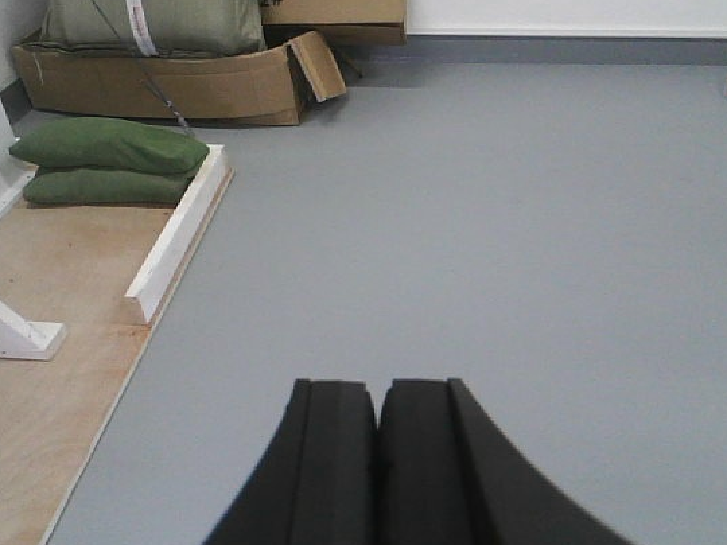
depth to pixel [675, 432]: 3.9 feet
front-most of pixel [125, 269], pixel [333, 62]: pixel [125, 269]
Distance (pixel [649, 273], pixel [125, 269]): 4.0 feet
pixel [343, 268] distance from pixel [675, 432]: 2.5 feet
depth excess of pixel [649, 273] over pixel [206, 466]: 1.2 feet
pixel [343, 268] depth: 5.2 feet
